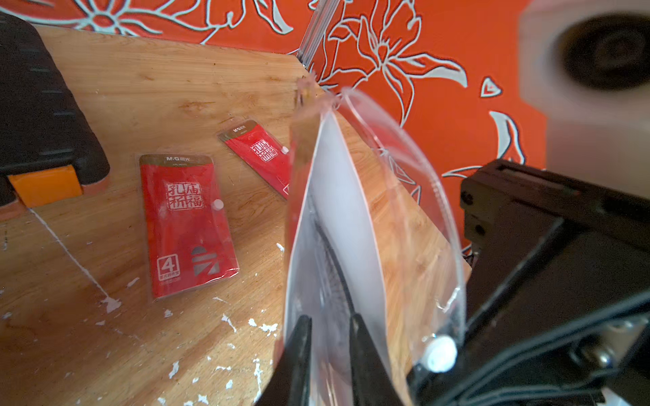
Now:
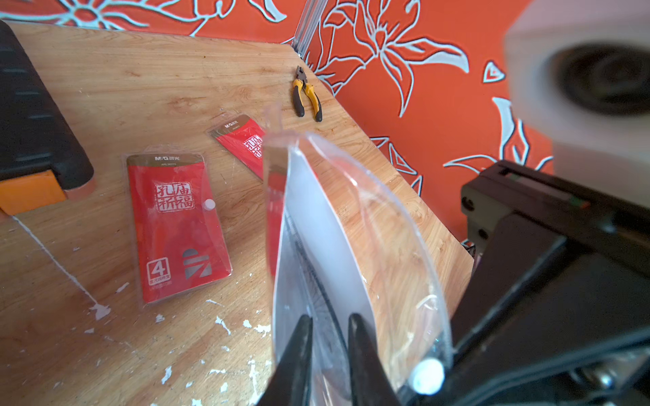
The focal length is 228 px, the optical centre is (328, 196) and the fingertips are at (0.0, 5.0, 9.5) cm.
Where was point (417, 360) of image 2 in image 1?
[431, 339]
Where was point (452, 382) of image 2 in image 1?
[464, 359]
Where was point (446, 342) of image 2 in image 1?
[460, 318]
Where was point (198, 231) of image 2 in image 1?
[207, 230]
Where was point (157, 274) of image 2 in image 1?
[166, 270]
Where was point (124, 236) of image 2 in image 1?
[135, 232]
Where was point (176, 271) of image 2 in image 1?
[185, 268]
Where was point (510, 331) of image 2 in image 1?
[518, 306]
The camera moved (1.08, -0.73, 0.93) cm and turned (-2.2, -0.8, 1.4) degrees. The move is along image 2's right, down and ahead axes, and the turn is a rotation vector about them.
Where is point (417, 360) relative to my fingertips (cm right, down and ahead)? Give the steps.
Match in image 1: (431, 339)
Lens distortion: small
Corrected for the turn = (431, 339) rotated by (2.2, 0.8, -1.4) degrees = (436, 325)
Parallax in y = 325 - 360 = -35 px
Pixels from centre = 325 - 196 = 129 px
Depth = (focal length * move down - pixels from centre * move ahead) / parallax = (228 * (-0.73) - 129 * 0.93) / (-35) = (-166.44 - 119.97) / (-35) = -286.41 / (-35) = 8.2 cm
Right of the camera ~ 3.2 cm
Down from the camera ~ 5.5 cm
From the fingertips = (right, down, depth) - fingertips = (3.2, 5.5, 8.2) - (0.0, 5.0, 9.5) = (3.2, 0.5, -1.3) cm
If I closed now, would that point be between the fingertips? maybe
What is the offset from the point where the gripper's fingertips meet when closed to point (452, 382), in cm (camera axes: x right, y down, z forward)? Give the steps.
Match in image 1: (464, 359)
Lens distortion: small
Corrected for the turn = (464, 359) rotated by (2.2, 0.8, -1.4) degrees = (469, 344)
Parallax in y = 344 - 382 = -38 px
Pixels from centre = 344 - 196 = 148 px
Depth = (focal length * move down - pixels from centre * move ahead) / parallax = (228 * (-0.73) - 148 * 0.93) / (-38) = (-166.44 - 137.64) / (-38) = -304.08 / (-38) = 8.0 cm
Right of the camera ~ 4.3 cm
Down from the camera ~ 6.1 cm
From the fingertips = (right, down, depth) - fingertips = (4.3, 6.1, 8.0) - (0.0, 5.0, 9.5) = (4.3, 1.1, -1.5) cm
If I closed now, would that point be between the fingertips? maybe
